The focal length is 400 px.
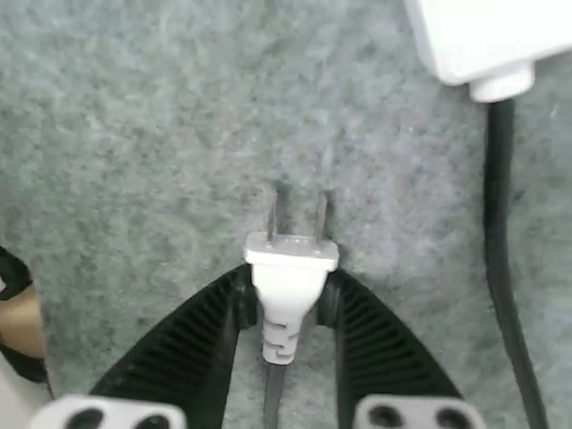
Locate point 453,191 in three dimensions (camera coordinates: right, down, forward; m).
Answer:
(0.041, -0.006, 0.105)

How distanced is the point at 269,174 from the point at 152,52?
0.040 meters

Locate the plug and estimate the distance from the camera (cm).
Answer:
(286, 269), 11.0 cm

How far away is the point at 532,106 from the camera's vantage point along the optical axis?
0.308 feet

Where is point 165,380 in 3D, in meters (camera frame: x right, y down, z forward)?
(-0.027, 0.034, 0.083)

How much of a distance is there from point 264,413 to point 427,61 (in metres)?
0.130

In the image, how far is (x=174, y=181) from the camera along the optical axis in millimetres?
110

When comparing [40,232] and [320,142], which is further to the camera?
[40,232]

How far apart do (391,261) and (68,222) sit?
0.313ft

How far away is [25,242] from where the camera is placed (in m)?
0.124

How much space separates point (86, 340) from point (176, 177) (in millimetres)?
75

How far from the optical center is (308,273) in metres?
0.110

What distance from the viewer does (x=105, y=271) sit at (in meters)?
0.127

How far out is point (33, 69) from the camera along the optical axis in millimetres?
99

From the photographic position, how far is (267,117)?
0.327 ft

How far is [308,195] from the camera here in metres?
0.109

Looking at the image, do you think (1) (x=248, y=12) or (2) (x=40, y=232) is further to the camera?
(2) (x=40, y=232)

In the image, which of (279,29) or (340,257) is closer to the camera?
(279,29)
